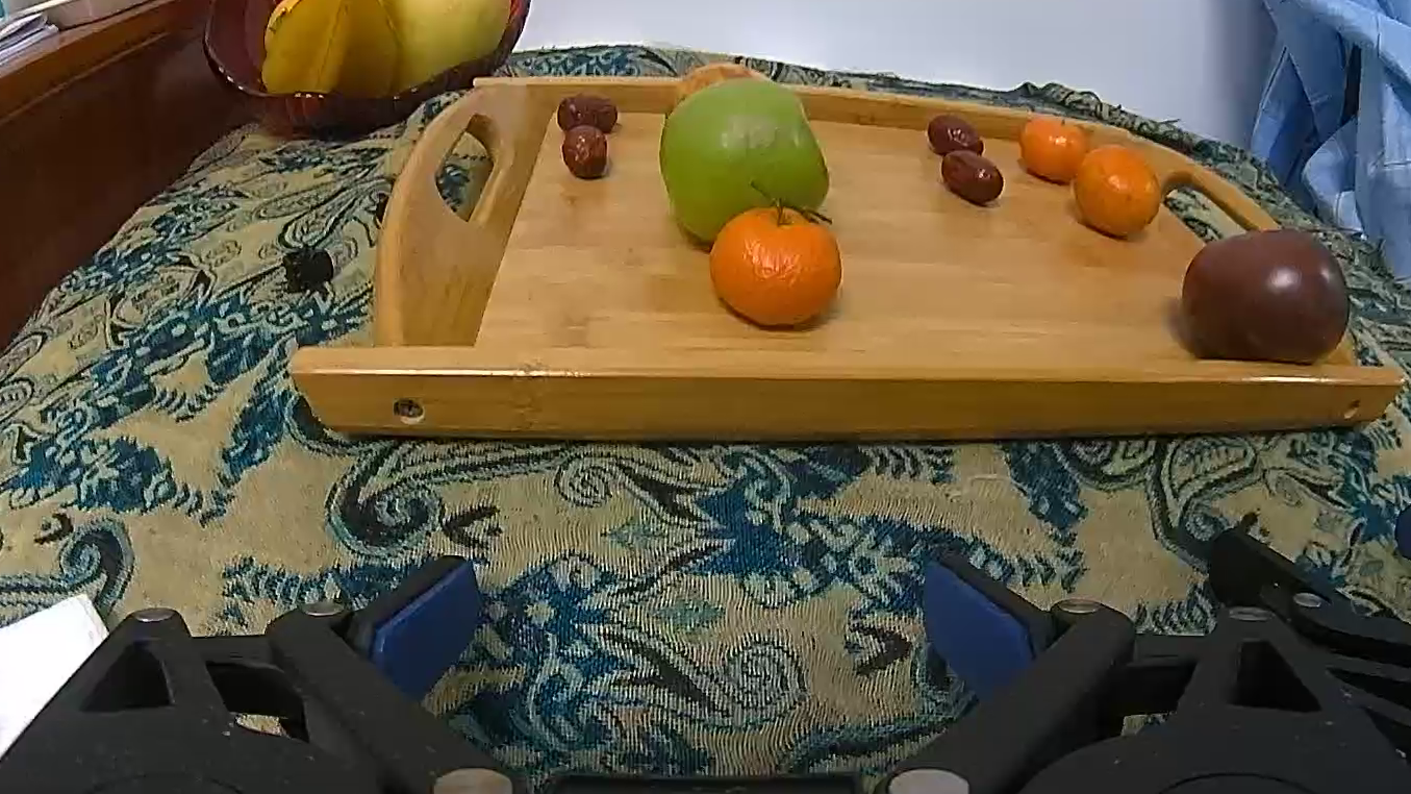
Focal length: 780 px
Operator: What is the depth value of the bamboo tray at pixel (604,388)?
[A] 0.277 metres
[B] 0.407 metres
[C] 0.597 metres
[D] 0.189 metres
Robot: [D]
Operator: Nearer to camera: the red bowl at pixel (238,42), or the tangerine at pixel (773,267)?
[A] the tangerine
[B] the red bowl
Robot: [A]
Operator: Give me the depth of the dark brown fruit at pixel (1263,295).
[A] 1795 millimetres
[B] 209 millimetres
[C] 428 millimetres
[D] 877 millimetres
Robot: [B]
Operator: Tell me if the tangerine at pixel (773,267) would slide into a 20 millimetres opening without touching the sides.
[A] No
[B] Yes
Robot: [A]
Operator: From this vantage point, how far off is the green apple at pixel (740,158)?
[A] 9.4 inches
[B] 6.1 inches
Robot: [A]
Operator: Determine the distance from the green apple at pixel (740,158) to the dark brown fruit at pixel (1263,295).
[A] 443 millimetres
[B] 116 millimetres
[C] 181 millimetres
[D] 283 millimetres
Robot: [C]
